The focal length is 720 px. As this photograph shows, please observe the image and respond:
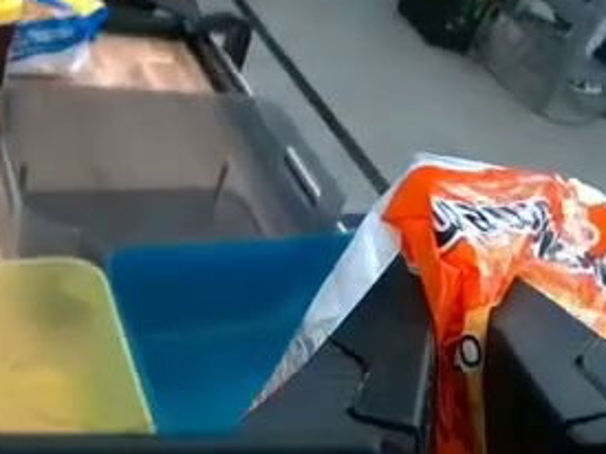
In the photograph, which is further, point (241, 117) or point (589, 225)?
point (241, 117)

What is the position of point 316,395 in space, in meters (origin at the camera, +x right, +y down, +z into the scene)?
(0.001, 0.015, 0.065)

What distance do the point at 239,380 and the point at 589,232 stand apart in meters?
0.351

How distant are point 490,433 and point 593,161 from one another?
11.098 ft

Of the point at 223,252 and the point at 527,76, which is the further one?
the point at 527,76

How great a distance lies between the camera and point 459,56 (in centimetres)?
376.4

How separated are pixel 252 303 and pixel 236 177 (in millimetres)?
148

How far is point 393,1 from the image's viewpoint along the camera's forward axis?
413.8 centimetres

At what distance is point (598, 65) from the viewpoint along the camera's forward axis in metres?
3.616

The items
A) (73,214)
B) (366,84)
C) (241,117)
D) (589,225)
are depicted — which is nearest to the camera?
(589,225)

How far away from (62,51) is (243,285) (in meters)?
0.278

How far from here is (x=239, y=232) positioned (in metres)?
0.541

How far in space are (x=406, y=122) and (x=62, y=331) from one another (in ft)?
8.544

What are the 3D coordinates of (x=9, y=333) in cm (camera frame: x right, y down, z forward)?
(-14.6, 5.3, 38.6)

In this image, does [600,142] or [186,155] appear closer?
[186,155]

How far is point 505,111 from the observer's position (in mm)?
3339

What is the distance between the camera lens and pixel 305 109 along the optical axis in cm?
271.5

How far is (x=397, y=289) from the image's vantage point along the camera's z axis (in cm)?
8.8

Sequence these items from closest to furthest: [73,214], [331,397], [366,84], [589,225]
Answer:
[331,397] < [589,225] < [73,214] < [366,84]

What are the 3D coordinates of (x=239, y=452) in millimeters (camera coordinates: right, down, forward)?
(-3, 11, 36)

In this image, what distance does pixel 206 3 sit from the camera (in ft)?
10.562

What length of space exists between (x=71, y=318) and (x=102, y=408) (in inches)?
2.02

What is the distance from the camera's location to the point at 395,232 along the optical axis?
0.102 metres
